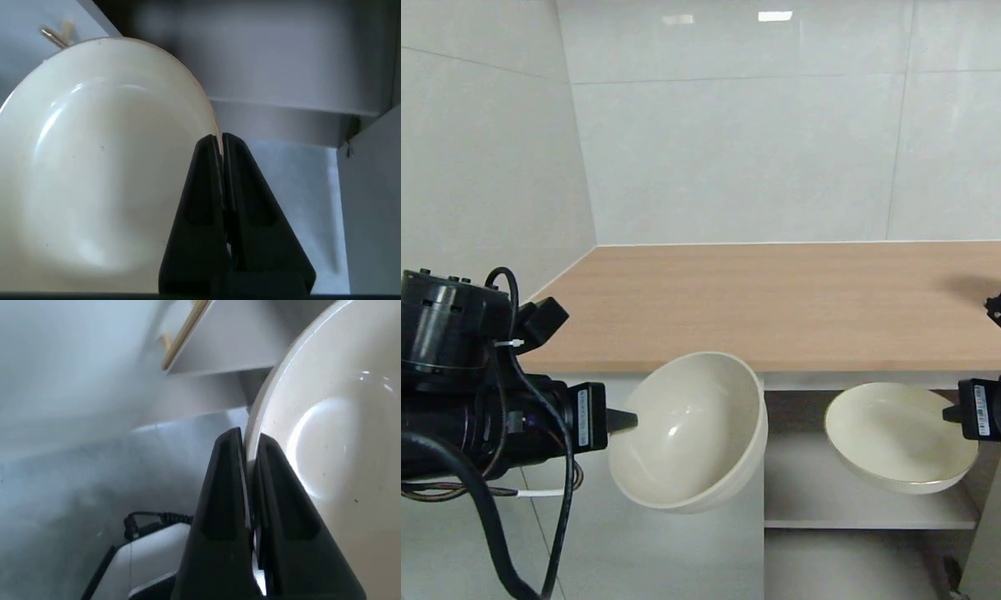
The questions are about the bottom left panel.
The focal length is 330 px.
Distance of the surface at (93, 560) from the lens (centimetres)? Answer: It's about 83.2 centimetres away.
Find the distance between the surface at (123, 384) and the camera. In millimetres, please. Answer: It's 486 millimetres away.
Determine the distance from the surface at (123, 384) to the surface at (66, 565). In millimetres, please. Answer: approx 535 millimetres
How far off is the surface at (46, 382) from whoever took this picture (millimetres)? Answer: Looks like 403 millimetres.
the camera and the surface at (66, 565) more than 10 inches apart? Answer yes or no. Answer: yes
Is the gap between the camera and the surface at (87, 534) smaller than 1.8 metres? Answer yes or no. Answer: yes
